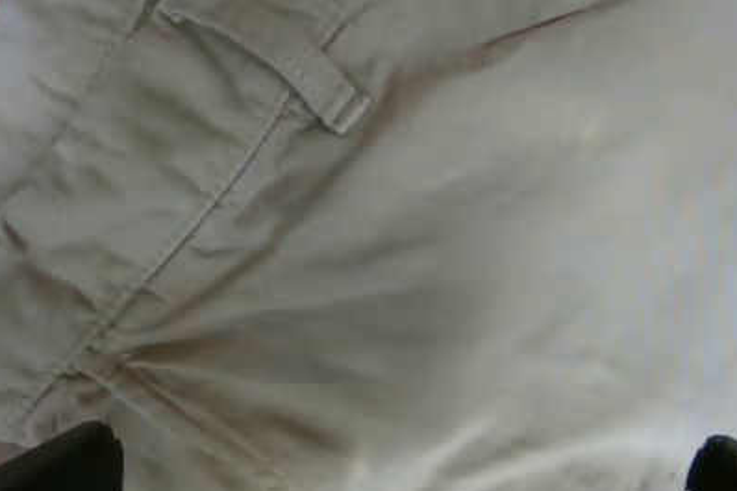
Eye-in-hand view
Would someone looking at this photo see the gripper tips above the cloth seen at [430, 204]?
Nope

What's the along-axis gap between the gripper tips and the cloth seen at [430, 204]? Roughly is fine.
10 centimeters

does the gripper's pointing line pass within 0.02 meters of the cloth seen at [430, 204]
Yep

